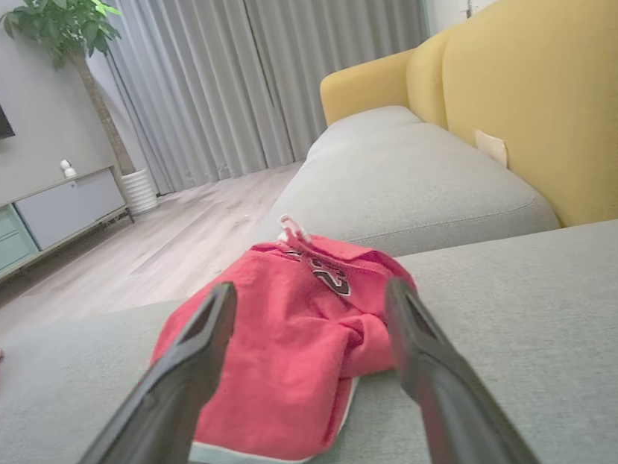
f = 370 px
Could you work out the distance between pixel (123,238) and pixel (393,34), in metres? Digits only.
2.85
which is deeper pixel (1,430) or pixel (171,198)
pixel (171,198)
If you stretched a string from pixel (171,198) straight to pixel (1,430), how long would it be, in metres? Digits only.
3.66
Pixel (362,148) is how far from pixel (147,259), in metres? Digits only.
1.41
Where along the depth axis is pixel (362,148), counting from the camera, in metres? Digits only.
1.18
